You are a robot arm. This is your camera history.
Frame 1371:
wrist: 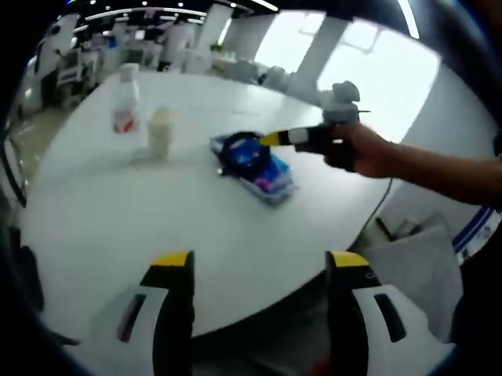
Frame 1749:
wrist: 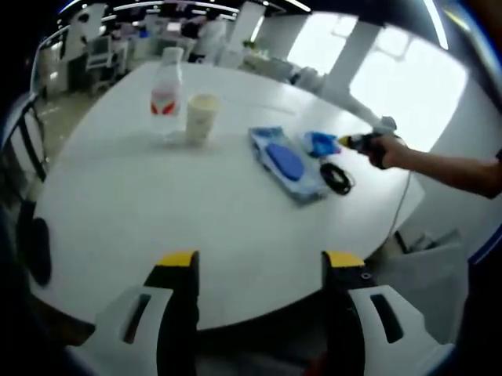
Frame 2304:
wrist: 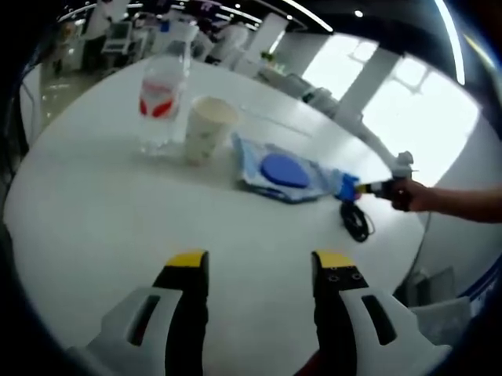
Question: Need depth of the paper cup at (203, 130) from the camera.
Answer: ~17.9 cm.

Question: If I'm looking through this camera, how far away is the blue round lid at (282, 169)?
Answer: ~29.1 cm.

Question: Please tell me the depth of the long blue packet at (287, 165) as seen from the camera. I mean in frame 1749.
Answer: ~34.3 cm.

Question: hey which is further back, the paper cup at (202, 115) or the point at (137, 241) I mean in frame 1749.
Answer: The paper cup at (202, 115).

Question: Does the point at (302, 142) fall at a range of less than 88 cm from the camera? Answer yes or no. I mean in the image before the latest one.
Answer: Yes.

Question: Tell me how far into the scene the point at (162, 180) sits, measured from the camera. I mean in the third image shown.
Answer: ~18.2 cm.

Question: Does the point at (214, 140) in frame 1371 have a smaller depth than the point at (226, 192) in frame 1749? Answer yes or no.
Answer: No.

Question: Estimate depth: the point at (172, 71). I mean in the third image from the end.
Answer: ~137.4 cm.

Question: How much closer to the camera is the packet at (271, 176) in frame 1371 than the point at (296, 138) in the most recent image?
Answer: 16.2 cm.

